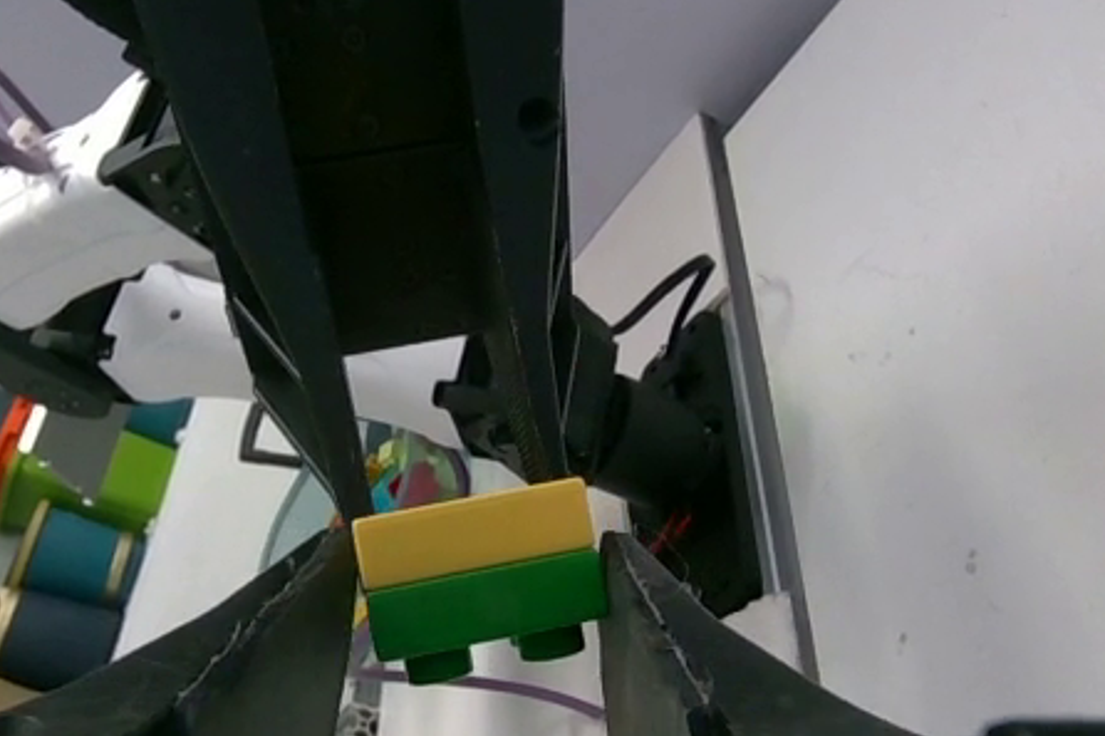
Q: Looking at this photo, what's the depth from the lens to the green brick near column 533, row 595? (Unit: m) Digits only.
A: 0.132
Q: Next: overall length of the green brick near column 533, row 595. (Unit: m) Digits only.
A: 0.031
